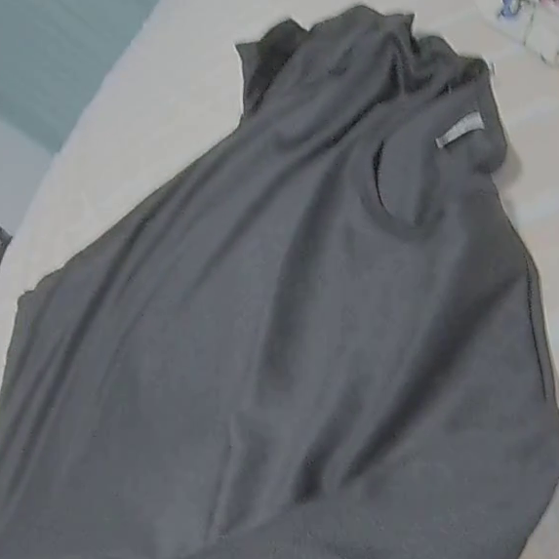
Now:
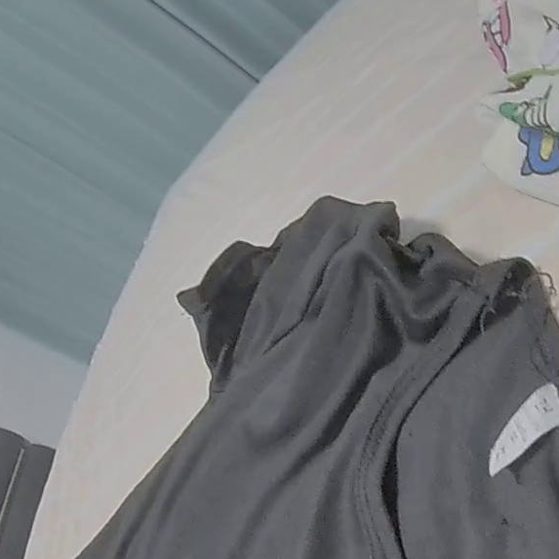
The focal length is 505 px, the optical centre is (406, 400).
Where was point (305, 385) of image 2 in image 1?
[330, 107]
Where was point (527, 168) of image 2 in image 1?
[500, 14]
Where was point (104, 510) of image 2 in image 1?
[107, 219]
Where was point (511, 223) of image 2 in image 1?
[482, 42]
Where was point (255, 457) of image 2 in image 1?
[279, 152]
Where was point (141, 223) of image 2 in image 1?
[133, 11]
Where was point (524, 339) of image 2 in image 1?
[472, 96]
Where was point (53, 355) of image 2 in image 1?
[10, 131]
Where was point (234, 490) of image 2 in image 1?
[258, 172]
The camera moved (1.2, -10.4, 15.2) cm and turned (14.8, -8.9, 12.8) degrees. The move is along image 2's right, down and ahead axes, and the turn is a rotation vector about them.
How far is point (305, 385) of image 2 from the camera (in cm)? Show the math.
Same point in image 1: (330, 107)
Lens distortion: too large to triangulate
Depth: about 23.8 cm
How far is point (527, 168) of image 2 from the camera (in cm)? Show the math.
Same point in image 1: (500, 14)
Lens distortion: too large to triangulate
Depth: about 20.3 cm
